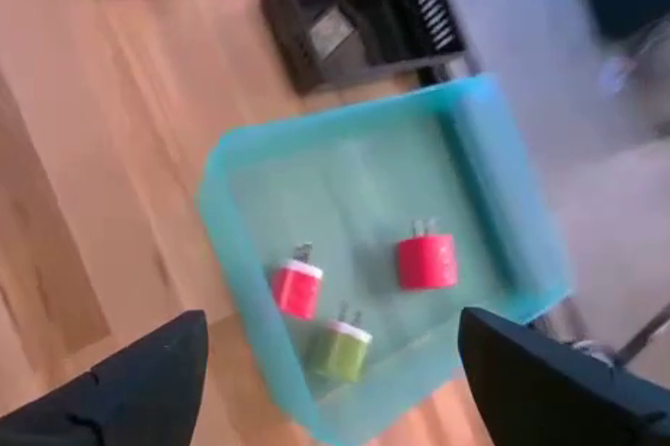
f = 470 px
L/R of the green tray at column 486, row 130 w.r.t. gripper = Right.
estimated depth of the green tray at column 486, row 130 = 38.6 cm.
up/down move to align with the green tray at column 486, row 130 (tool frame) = 0.9 cm up.
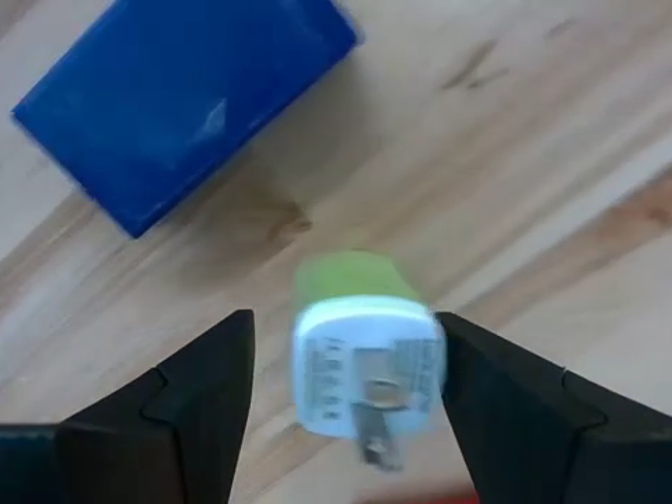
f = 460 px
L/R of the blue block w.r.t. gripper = Left.
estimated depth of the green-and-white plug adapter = 8.6 cm.
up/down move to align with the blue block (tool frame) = 5.3 cm up.
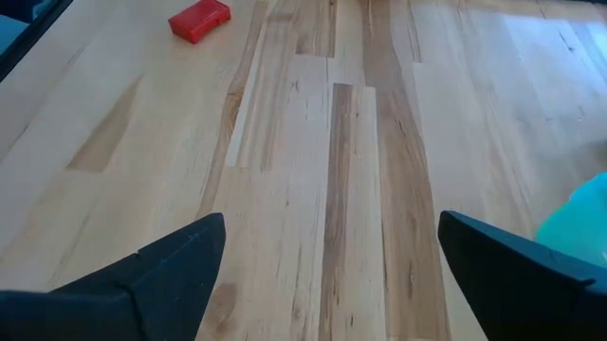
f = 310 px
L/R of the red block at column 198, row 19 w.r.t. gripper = Left.
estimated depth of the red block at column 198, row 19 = 33.4 cm.
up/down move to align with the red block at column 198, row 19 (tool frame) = 9.3 cm up.
